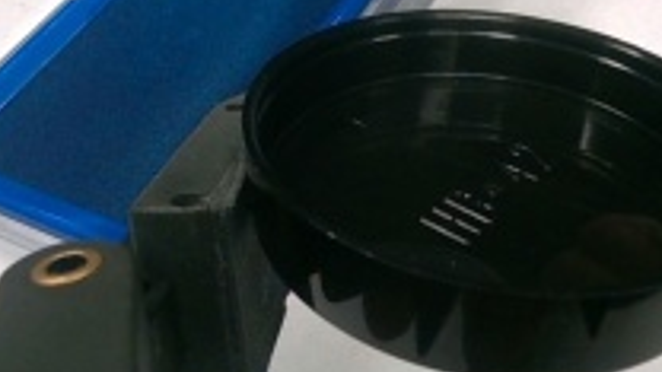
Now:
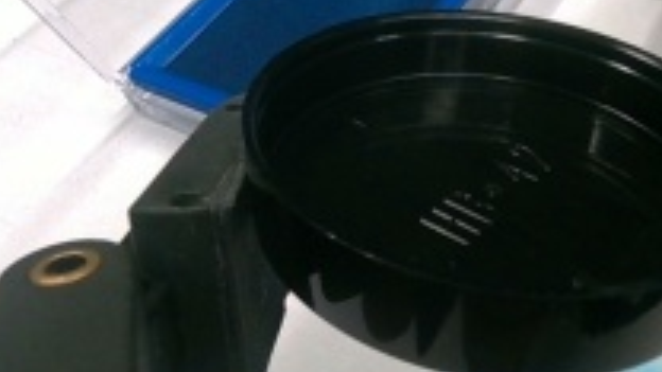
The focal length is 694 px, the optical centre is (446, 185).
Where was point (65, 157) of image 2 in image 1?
out of view
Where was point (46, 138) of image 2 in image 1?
out of view
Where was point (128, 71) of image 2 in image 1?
out of view
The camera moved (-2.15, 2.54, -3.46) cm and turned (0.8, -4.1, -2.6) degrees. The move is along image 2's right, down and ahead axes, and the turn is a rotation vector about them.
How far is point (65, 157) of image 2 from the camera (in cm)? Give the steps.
In image 1: out of view, so can't triangulate
Depth by eye: about 21.6 cm
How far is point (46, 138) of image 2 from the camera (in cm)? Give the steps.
In image 1: out of view, so can't triangulate
Depth by eye: about 22.2 cm
